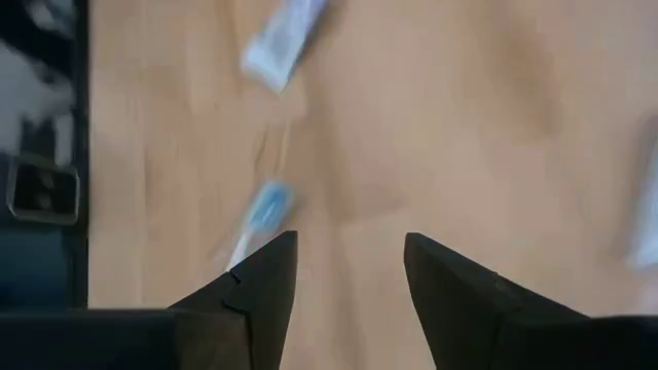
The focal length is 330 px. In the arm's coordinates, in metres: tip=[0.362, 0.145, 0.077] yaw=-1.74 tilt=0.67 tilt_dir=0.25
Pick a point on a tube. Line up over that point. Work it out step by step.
Tube: pixel (283, 45)
Spot straight below the gripper: (392, 254)
Gap right in the picture ≈ -0.067 m
Gap up in the picture ≈ 0.143 m
Picture right, in the arm's axes = (cos(yaw), sin(yaw)) = (cos(-1.74), sin(-1.74)) = (-0.168, -0.986)
Picture up, in the arm's axes = (-sin(yaw), cos(yaw)) = (0.986, -0.168)
Move = gap right × picture right + gap up × picture up = -0.067 × (-0.168, -0.986) + 0.143 × (0.986, -0.168) = (0.152, 0.042) m
Target = tip + move = (0.362, 0.145) + (0.152, 0.042) = (0.514, 0.187) m
Length of the move = √(0.152² + 0.042²) = 0.158 m
Lined up before moving (within 0.02 m)? 0.158 ≥ 0.02, so no
